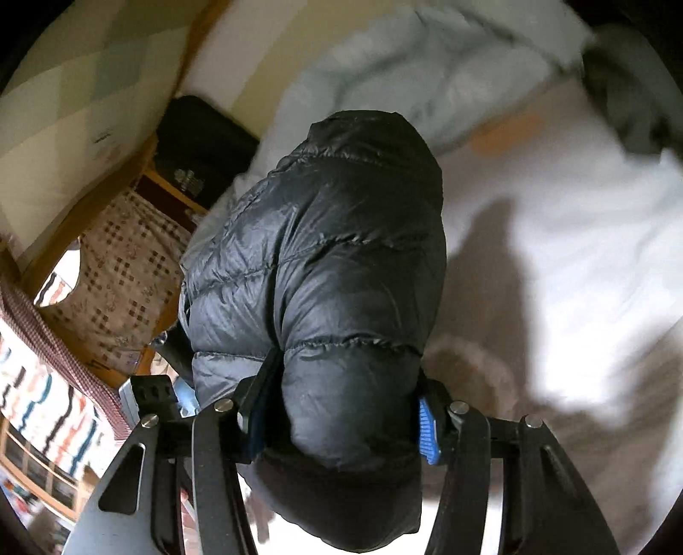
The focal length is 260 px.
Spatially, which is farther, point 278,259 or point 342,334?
point 278,259

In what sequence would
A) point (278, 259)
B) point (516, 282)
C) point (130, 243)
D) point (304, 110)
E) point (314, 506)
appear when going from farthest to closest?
1. point (130, 243)
2. point (304, 110)
3. point (516, 282)
4. point (278, 259)
5. point (314, 506)

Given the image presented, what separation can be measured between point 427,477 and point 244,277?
175 mm

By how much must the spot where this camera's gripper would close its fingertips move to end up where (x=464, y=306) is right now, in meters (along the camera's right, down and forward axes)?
(0.106, -0.020, 0.081)

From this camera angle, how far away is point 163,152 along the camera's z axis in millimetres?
922

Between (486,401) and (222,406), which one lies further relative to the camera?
(486,401)

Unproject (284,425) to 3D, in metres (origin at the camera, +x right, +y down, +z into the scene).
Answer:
(-0.020, 0.050, 0.084)

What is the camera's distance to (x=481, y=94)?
0.270 meters

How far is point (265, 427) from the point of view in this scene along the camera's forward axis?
80 millimetres

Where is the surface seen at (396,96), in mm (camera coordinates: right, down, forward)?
(91, -315, 342)

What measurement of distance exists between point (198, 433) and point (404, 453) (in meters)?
0.068

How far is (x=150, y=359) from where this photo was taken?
2.715 feet

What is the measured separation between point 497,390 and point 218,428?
167 mm

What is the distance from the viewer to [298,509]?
7.4cm

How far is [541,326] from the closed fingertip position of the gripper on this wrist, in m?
0.140

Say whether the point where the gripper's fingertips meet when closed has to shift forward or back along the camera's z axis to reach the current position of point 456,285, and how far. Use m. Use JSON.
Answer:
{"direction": "forward", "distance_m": 0.102}

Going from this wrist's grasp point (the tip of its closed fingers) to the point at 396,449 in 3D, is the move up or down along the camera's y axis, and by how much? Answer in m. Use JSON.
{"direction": "down", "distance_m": 0.019}

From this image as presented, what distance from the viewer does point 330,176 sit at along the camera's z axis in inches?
4.16

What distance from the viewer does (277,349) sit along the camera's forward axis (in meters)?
0.108

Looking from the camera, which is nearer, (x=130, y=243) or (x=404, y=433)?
(x=404, y=433)

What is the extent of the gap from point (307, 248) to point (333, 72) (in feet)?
1.802

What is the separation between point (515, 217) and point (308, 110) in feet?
1.606

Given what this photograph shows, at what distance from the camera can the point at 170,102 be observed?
72.8cm

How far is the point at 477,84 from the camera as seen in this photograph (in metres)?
0.269

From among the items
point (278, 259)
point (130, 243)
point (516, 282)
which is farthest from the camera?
point (130, 243)

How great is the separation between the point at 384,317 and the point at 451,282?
17.6cm

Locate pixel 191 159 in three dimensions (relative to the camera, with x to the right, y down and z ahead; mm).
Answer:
(-683, -585, 958)
